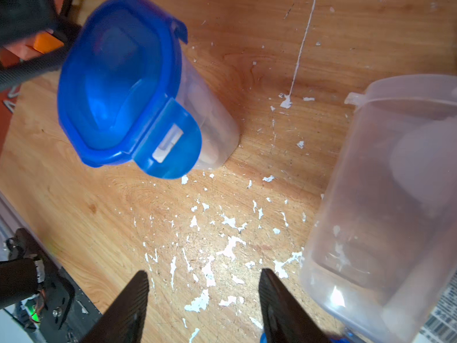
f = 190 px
How far is the blue lid at 119,107 from my fingertips?
Options: 3.6 in | 5.9 in
3.6 in
